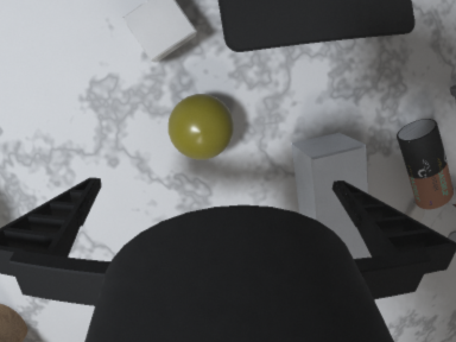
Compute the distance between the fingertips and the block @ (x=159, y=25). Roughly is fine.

10cm.

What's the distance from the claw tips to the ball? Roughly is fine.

5cm.

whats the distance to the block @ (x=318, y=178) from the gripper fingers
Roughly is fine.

8cm.

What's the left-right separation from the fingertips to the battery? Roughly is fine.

Right by 15cm.

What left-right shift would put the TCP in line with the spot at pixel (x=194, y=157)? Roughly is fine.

Left by 1cm.

